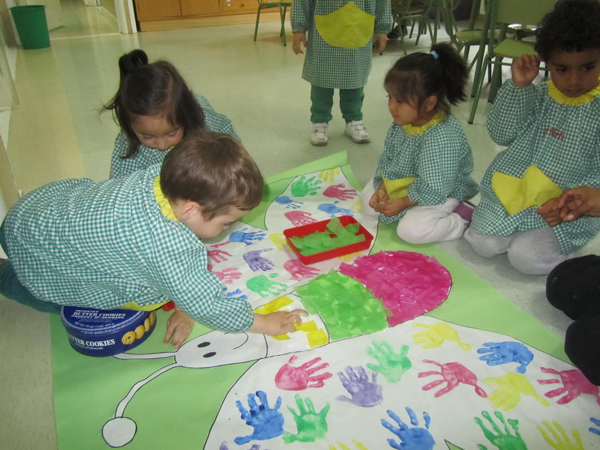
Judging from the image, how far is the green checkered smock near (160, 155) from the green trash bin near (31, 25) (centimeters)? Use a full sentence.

From the green checkered smock near (160, 155) to the green trash bin near (31, 25) it is 297.9 centimeters.

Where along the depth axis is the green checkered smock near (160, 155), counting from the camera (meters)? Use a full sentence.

Looking through the camera, the green checkered smock near (160, 155) is about 2.054 meters away.

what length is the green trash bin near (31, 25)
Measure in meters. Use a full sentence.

End to end, the green trash bin near (31, 25) spans about 0.295 meters.

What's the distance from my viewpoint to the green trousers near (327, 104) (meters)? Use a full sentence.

The green trousers near (327, 104) lies at roughly 2.805 meters from the camera.

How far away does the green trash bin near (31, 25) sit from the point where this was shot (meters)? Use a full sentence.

The z-distance from the camera to the green trash bin near (31, 25) is 4.496 meters.

